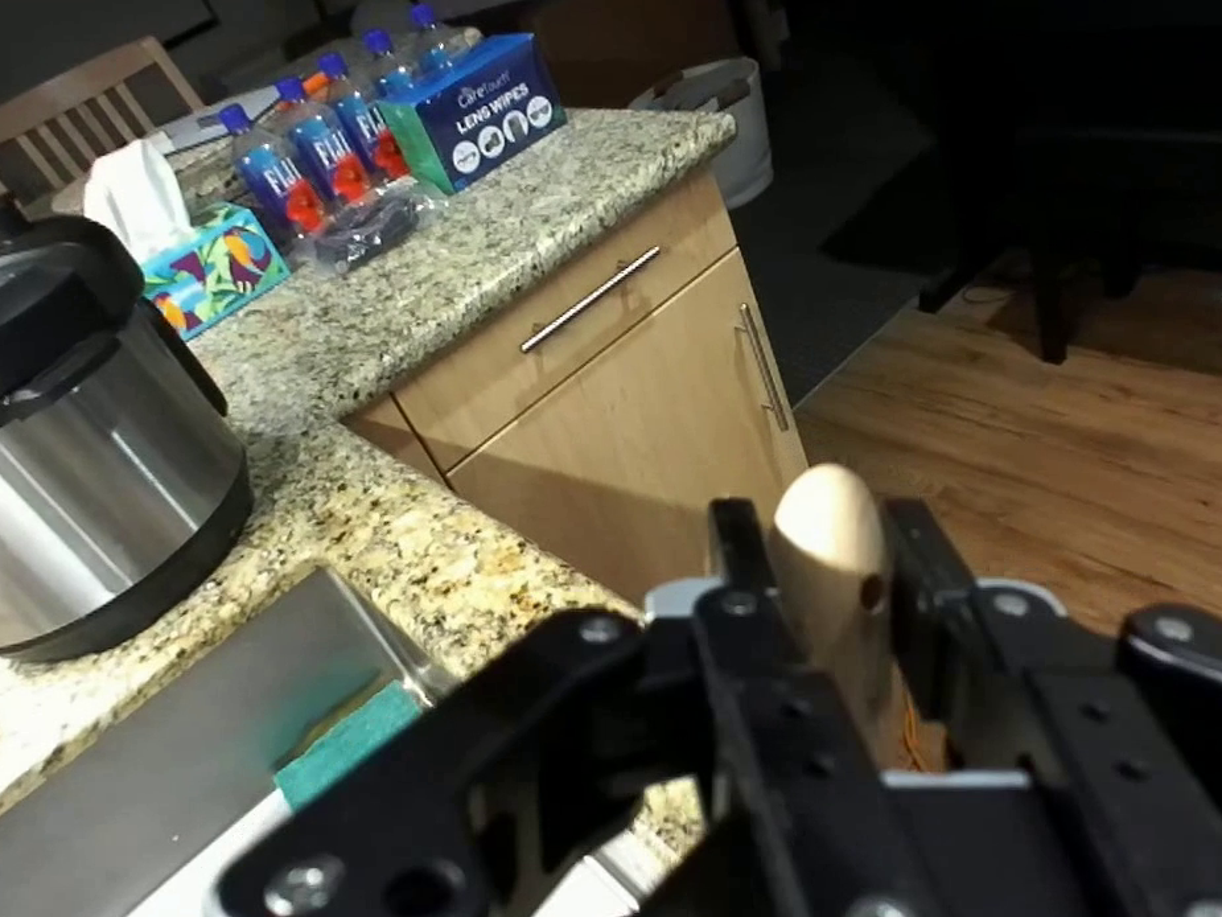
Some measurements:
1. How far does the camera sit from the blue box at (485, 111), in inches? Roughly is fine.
46 in
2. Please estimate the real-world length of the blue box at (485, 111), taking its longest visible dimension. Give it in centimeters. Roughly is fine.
20 cm
